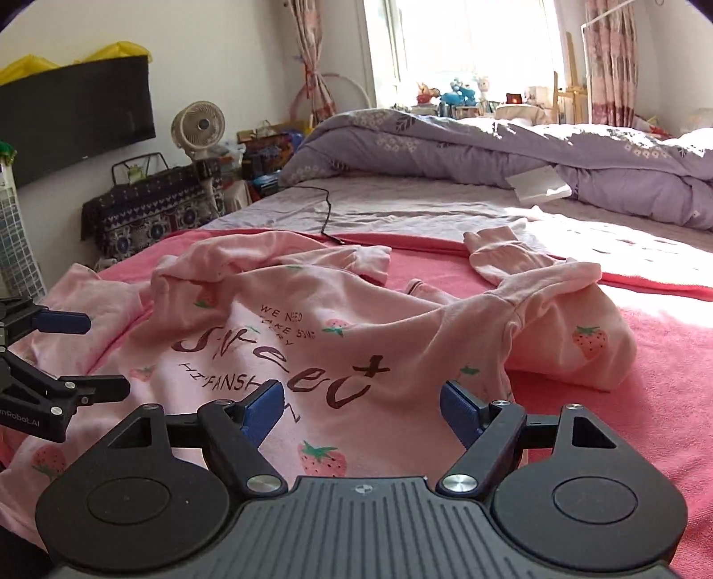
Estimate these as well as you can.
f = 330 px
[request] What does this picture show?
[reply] A black robotic gripper with blue-tipped fingers is in front of a pink strawberry-print garment spread on a bed, in a bright bedroom with a purple duvet, a fan and a window.
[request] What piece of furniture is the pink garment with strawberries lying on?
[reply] A bed
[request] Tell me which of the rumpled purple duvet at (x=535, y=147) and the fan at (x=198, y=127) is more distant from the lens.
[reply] The fan.
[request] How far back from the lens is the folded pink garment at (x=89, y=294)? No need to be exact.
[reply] 32cm.
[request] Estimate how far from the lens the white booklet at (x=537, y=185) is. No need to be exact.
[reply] 69cm.
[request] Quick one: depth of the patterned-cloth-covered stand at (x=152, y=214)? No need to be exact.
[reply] 131cm.
